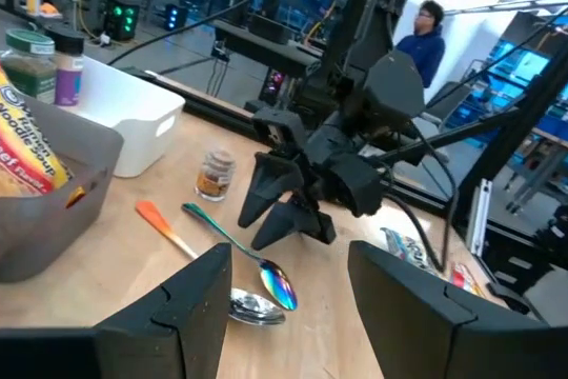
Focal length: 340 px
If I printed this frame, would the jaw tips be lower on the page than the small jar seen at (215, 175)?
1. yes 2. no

1. yes

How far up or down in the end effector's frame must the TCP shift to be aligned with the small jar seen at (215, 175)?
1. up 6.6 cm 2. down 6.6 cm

2. down 6.6 cm

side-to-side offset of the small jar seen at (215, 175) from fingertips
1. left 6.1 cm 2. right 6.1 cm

1. left 6.1 cm

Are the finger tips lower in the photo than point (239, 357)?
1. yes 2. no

2. no

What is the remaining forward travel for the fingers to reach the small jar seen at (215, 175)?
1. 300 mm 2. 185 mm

1. 300 mm

